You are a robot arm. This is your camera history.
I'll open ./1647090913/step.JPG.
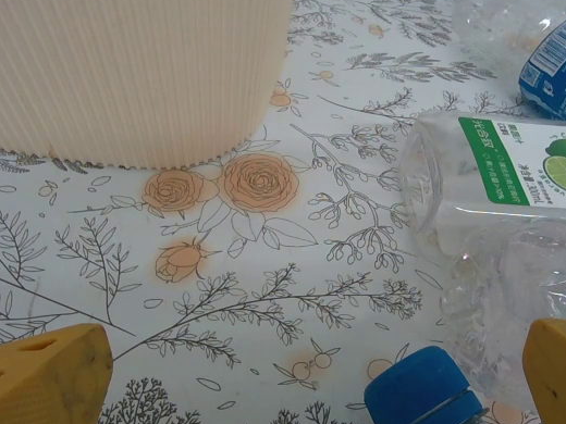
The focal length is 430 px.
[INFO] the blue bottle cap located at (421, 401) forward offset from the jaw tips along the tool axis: 12 millimeters
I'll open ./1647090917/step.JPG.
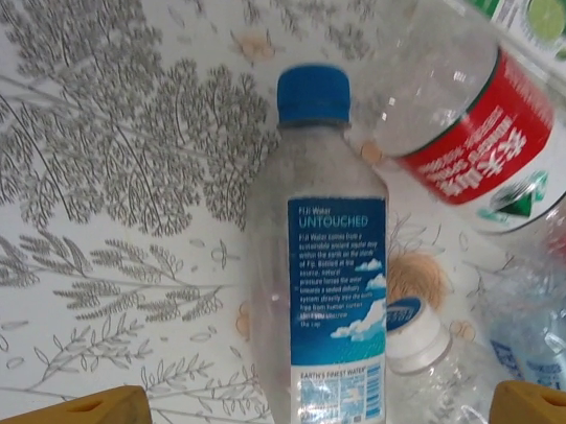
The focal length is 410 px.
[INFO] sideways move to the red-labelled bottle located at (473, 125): 57 millimeters right
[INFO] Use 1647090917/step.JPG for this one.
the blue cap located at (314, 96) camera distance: 161 millimeters
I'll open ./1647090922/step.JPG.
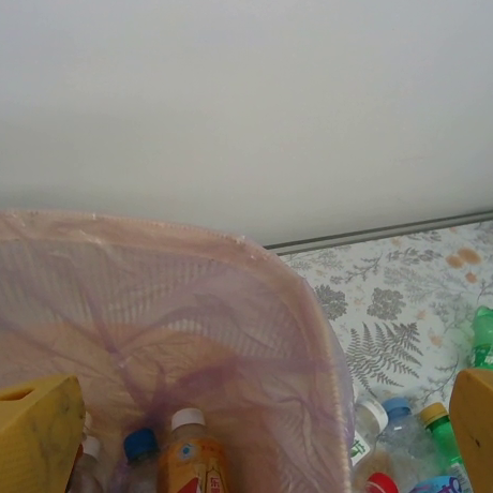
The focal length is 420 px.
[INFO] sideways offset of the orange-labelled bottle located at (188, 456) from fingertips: 60 millimeters left
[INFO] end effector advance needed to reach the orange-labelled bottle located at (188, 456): 159 millimeters
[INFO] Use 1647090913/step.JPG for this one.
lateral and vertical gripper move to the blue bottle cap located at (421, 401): 30 millimeters right, then 34 millimeters down
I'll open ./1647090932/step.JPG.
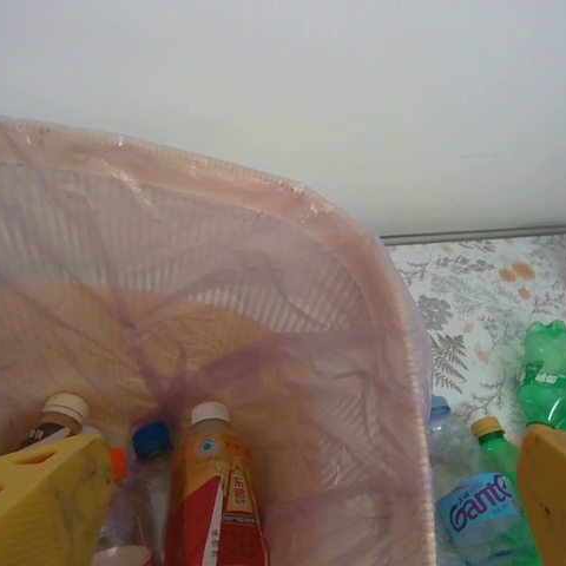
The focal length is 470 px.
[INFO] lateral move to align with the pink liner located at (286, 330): 14 millimeters left
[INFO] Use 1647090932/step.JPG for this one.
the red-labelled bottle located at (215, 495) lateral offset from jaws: 61 millimeters left
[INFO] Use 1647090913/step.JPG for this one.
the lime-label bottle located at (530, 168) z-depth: 184 millimeters
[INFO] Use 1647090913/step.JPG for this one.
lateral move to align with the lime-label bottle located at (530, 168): 93 millimeters right
